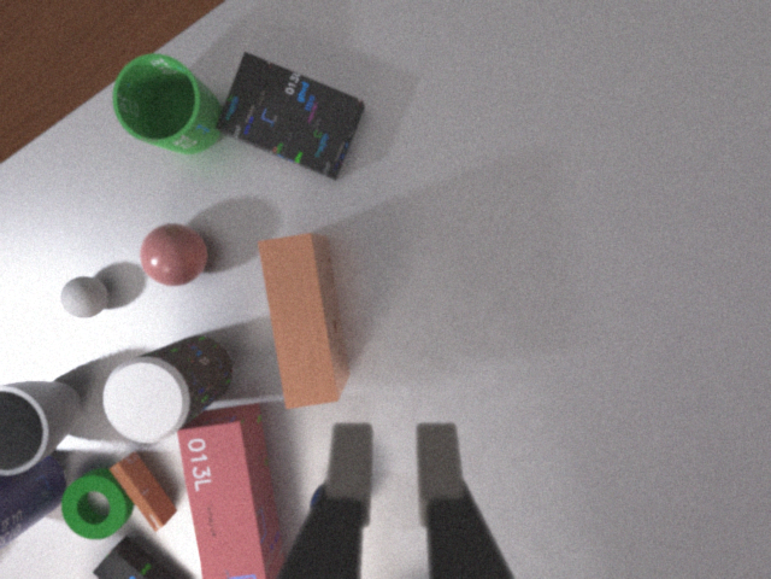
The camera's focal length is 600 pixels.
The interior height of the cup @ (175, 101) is 0.070 metres.
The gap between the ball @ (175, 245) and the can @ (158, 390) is 0.048 metres.
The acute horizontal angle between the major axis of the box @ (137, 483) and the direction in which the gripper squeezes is 55°.
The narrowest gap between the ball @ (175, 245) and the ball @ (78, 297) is 0.048 metres.
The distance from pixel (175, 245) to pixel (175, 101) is 0.143 metres.
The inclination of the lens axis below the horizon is 86°.
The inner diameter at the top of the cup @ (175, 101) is 0.064 metres.
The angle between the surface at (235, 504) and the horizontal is 0°.
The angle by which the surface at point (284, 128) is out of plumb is 90°.
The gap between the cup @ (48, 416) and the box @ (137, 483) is 0.048 metres.
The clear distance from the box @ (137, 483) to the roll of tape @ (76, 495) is 0.013 metres.
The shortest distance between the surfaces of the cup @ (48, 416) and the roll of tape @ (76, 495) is 0.038 metres.
